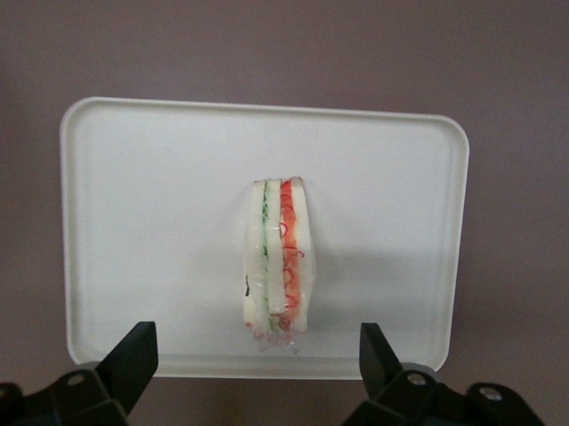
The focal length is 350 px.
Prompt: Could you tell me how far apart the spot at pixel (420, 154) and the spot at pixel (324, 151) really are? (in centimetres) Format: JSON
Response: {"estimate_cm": 9.3}

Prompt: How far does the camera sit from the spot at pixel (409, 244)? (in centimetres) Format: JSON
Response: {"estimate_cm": 33.9}

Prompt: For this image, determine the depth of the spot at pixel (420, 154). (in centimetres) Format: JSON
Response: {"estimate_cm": 33.0}

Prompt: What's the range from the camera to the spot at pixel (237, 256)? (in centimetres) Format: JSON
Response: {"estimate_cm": 33.4}

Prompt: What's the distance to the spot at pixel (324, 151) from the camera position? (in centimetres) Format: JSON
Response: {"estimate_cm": 32.5}

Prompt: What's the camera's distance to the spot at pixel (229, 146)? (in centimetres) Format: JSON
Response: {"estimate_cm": 32.1}

